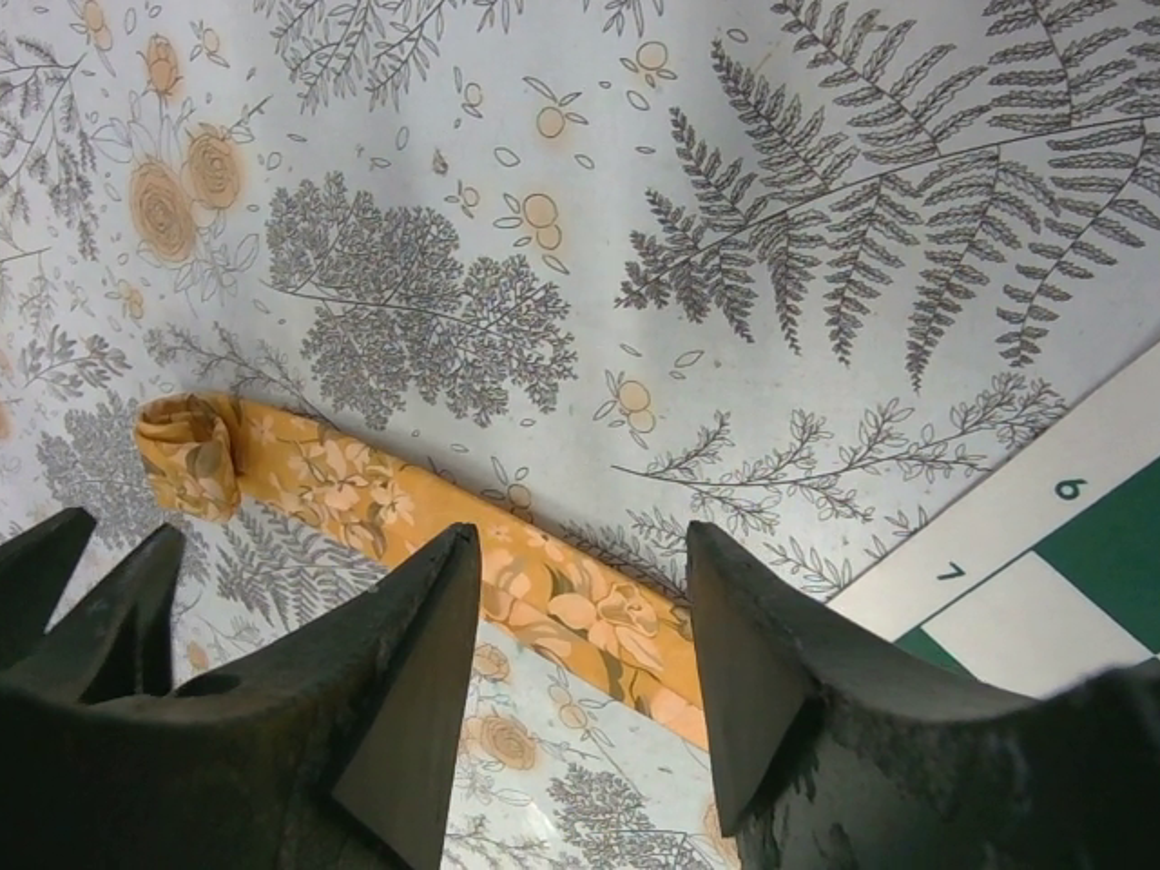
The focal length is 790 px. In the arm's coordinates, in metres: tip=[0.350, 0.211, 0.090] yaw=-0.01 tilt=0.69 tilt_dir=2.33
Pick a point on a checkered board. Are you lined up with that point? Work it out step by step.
Checkered board: pixel (1140, 548)
Where the gripper would land if it went straight down: (738, 405)
Offset right in the picture ≈ 0.098 m
Offset up in the picture ≈ -0.017 m
Picture right, in the arm's axes = (cos(yaw), sin(yaw)) = (cos(-0.01), sin(-0.01)) = (1.000, -0.010)
Picture up, in the arm's axes = (-sin(yaw), cos(yaw)) = (0.010, 1.000)
Move = offset right · picture right + offset up · picture up = 0.098 · (1.000, -0.010) + (-0.017) · (0.010, 1.000) = (0.098, -0.018) m
Target = tip + move = (0.350, 0.211) + (0.098, -0.018) = (0.448, 0.193) m
Length of the move = √(0.098² + (-0.018)²) = 0.100 m
Lined up (within 0.02 m)? 0.100 ≥ 0.02, so no
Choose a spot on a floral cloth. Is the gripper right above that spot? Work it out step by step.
Floral cloth: pixel (229, 448)
Where the gripper would land if it went straight down: (738, 405)
Offset right in the picture ≈ -0.218 m
Offset up in the picture ≈ -0.055 m
Picture right, in the arm's axes = (cos(yaw), sin(yaw)) = (cos(-0.01), sin(-0.01)) = (1.000, -0.010)
Picture up, in the arm's axes = (-sin(yaw), cos(yaw)) = (0.010, 1.000)
Move = offset right · picture right + offset up · picture up = -0.218 · (1.000, -0.010) + (-0.055) · (0.010, 1.000) = (-0.219, -0.053) m
Target = tip + move = (0.350, 0.211) + (-0.219, -0.053) = (0.131, 0.158) m
Length of the move = √((-0.219)² + (-0.053)²) = 0.225 m
Lined up (within 0.02 m)? 0.225 ≥ 0.02, so no
